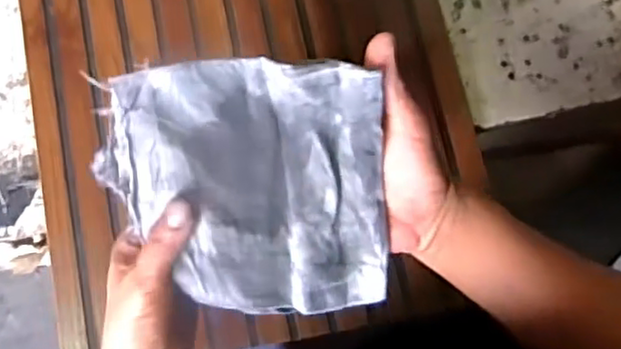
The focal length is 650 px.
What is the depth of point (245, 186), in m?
0.369
